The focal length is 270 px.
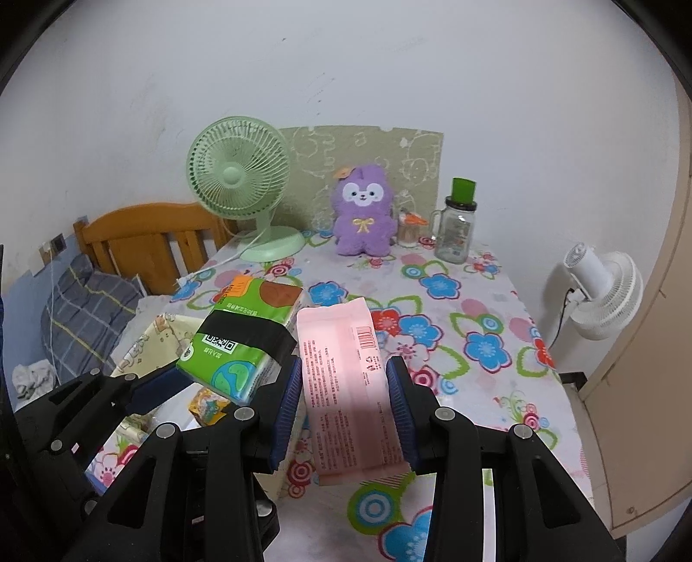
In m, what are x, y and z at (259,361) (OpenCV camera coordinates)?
(-0.041, 0.032, 0.124)

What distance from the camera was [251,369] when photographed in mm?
121

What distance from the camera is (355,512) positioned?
0.642 ft

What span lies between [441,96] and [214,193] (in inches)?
22.04

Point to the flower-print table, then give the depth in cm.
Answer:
(498, 303), 45.4 cm

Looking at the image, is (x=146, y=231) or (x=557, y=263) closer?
(x=557, y=263)

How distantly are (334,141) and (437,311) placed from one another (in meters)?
0.470

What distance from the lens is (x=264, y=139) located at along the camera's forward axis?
1.333 ft

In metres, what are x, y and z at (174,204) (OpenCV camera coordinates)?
(-0.535, -0.290, 0.684)

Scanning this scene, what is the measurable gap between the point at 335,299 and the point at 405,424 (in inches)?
15.41

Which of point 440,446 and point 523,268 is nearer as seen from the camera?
point 440,446

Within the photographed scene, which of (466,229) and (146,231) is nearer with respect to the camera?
(466,229)

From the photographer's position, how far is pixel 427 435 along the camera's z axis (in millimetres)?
71

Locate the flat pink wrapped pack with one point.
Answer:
(346, 381)

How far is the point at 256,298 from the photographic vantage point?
0.148m

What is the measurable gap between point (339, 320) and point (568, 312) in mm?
806

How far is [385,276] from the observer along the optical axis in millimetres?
528

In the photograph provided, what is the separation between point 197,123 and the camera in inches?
21.81

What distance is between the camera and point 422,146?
22.06 inches
